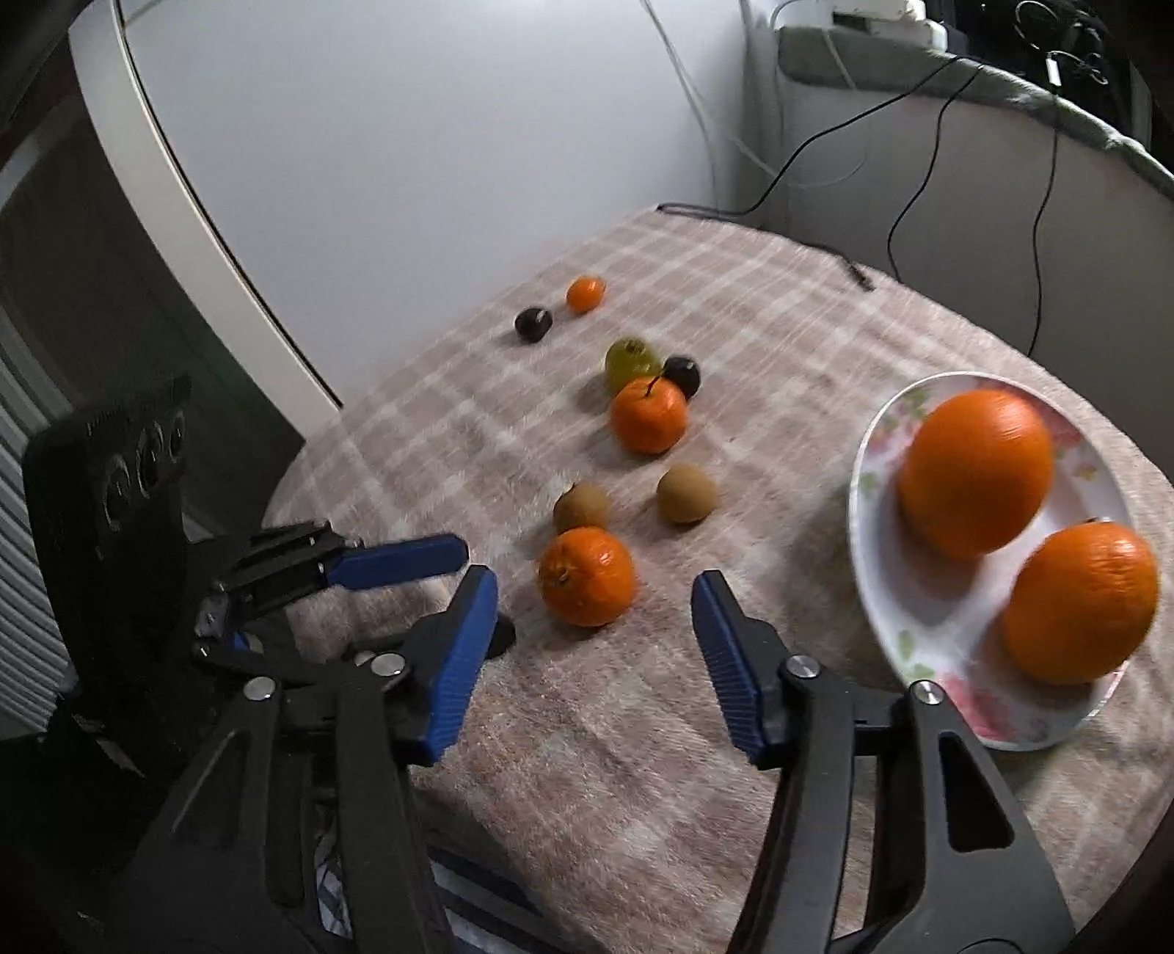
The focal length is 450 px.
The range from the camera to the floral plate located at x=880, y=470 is 16.0 cm.
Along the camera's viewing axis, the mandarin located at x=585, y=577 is 16.1 cm out.
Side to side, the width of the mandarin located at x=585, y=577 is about 3.7 cm.
